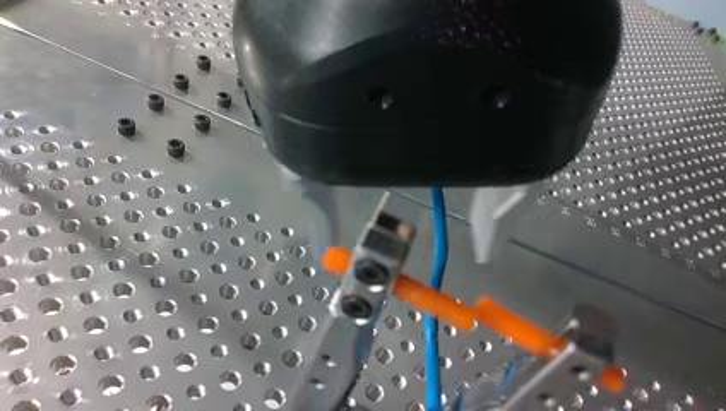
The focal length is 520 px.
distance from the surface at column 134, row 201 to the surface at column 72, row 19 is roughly 17.8 centimeters
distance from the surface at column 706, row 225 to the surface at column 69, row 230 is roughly 45.3 centimeters
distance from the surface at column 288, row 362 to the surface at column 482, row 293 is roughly 12.0 centimeters
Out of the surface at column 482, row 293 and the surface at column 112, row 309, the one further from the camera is the surface at column 482, row 293.
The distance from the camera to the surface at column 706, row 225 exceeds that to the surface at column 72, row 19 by 6.5 centimeters.
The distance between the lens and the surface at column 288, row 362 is 23.6 centimeters.
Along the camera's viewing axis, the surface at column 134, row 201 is 26.8 centimeters out.
